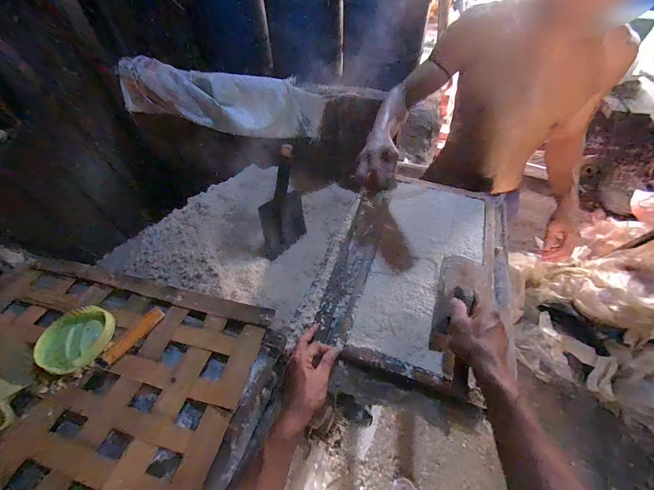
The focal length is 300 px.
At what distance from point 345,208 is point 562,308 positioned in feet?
3.739

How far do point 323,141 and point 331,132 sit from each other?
0.048m

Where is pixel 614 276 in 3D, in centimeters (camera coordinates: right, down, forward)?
(134.0, 14.6, 138.5)

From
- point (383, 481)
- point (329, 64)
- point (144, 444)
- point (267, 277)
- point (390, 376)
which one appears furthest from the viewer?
point (329, 64)

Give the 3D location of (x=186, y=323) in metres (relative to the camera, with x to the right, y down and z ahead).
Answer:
(-0.244, 0.137, 0.518)

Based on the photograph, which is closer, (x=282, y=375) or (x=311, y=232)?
(x=282, y=375)

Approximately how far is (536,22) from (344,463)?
1.511m

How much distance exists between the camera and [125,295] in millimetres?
568

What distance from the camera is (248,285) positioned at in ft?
3.248

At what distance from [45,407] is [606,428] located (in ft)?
6.047

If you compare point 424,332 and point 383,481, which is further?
point 383,481

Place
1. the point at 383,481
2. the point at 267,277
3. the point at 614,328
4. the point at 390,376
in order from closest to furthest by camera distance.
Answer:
the point at 390,376 → the point at 267,277 → the point at 383,481 → the point at 614,328

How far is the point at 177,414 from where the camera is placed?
0.428 meters

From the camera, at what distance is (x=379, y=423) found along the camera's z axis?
1.257 meters

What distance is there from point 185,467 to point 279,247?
83.0 cm

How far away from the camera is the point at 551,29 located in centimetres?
64.8

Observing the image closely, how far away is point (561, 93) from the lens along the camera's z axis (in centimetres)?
70.1

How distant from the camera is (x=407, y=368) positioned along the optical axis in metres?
0.505

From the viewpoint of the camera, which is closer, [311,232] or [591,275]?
[311,232]

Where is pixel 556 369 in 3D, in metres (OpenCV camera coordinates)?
(1.039, 0.568, 1.347)

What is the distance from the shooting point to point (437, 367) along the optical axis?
1.618 feet

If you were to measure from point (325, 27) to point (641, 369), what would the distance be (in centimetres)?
256.2

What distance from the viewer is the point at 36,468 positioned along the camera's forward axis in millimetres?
392
